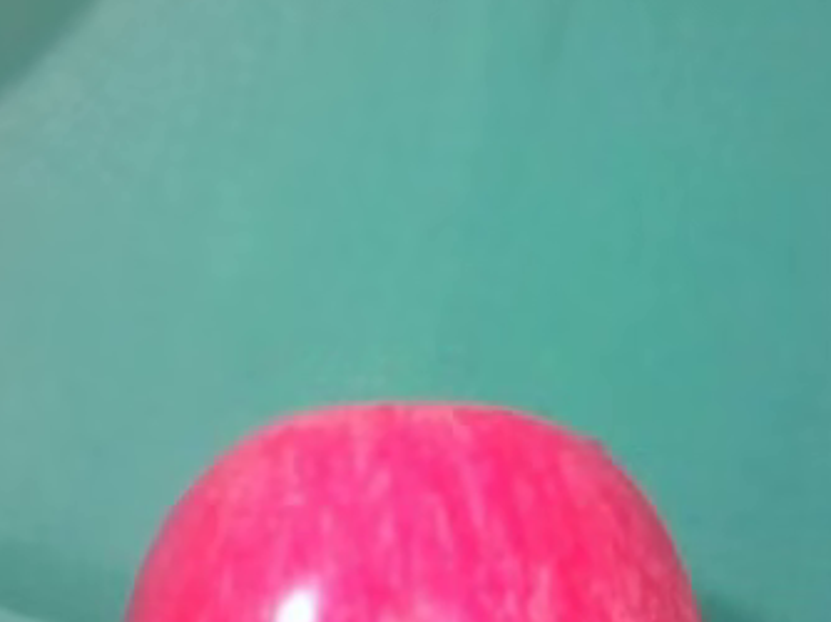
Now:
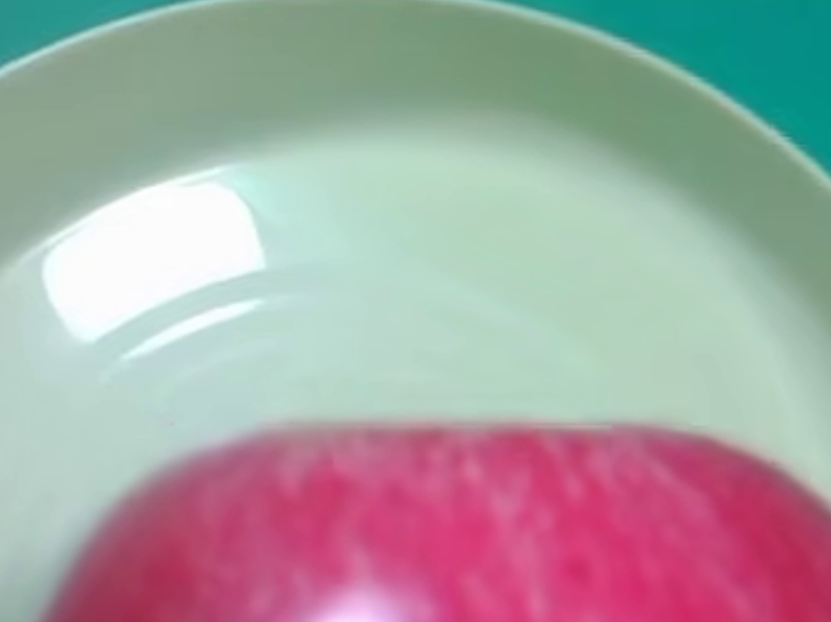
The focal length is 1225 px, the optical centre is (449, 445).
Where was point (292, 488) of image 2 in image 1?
moved
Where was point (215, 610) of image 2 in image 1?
moved
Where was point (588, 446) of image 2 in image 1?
moved
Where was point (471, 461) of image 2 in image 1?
moved
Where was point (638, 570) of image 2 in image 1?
moved
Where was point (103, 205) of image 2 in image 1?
out of view
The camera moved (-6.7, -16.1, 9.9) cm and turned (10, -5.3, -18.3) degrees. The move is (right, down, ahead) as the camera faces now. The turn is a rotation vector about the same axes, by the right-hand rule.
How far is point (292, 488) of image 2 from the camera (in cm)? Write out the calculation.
Same point in image 1: it moved, so can't triangulate
Estimated depth ≈ 7.7 cm
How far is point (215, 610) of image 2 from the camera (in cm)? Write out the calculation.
Same point in image 1: it moved, so can't triangulate
Estimated depth ≈ 7.2 cm
